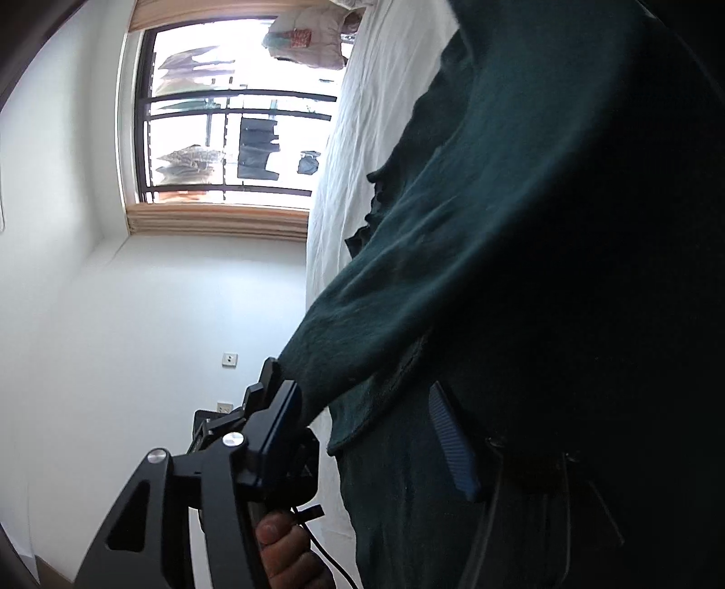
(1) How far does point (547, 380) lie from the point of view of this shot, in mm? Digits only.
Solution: 94
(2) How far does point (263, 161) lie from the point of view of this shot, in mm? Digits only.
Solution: 2369
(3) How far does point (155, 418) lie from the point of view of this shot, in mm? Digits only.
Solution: 1217
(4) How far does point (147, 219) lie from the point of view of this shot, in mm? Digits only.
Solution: 2065
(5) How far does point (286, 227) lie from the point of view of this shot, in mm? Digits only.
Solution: 2460
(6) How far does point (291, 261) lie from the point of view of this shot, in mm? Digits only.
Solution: 2399
